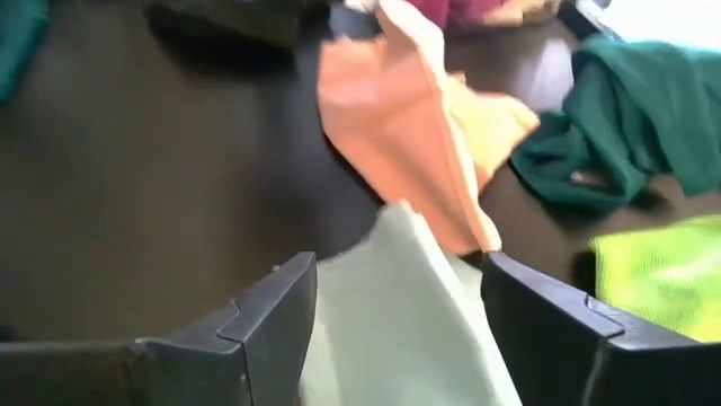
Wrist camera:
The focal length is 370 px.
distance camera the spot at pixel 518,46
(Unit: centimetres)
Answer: It's roughly 40.0 cm from the lens.
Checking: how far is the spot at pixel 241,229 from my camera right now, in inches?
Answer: I'd say 9.8 in.
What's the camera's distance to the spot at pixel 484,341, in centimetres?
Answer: It's 17.8 cm away.
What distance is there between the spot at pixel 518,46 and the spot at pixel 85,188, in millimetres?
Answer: roughly 426 mm
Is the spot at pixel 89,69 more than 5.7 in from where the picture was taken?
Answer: yes
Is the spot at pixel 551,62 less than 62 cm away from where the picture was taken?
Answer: yes
